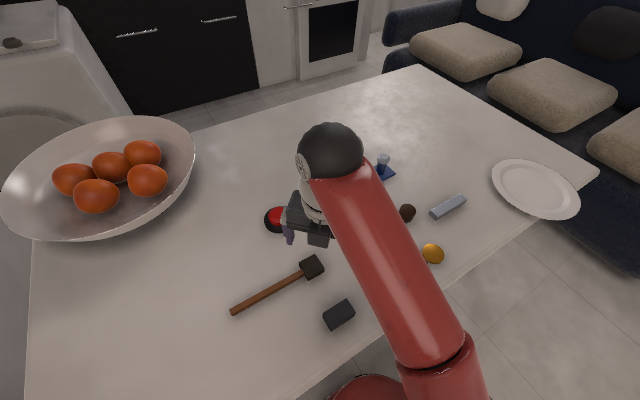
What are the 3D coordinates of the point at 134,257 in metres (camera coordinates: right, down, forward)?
(-0.440, 0.136, 0.622)

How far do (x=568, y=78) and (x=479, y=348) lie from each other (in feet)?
5.621

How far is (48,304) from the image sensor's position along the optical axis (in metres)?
0.553

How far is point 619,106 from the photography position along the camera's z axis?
1.749 meters

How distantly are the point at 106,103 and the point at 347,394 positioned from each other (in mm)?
1700

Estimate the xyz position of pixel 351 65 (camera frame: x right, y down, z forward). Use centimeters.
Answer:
(33.7, -143.9, 280.7)

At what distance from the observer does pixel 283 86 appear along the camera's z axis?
2585 millimetres

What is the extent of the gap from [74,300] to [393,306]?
2.222 feet

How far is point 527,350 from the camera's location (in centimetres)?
122.0

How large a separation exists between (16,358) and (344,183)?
161.0cm

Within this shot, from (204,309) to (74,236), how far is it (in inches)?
14.60

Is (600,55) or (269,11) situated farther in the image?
(269,11)

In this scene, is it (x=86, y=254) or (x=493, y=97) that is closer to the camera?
(x=86, y=254)

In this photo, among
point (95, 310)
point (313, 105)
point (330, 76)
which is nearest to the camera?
point (95, 310)

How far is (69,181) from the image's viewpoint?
663 millimetres

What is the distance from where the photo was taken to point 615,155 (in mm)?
1306

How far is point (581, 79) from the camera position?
64.60 inches

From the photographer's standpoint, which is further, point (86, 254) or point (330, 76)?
point (330, 76)

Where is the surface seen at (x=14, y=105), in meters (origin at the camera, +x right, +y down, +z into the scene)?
(-1.362, -0.421, 1.169)

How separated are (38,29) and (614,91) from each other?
120.49 inches

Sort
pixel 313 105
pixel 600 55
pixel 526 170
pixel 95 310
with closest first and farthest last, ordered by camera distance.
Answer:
pixel 95 310 → pixel 526 170 → pixel 313 105 → pixel 600 55

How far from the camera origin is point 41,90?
118.2 cm

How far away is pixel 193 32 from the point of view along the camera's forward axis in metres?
1.956
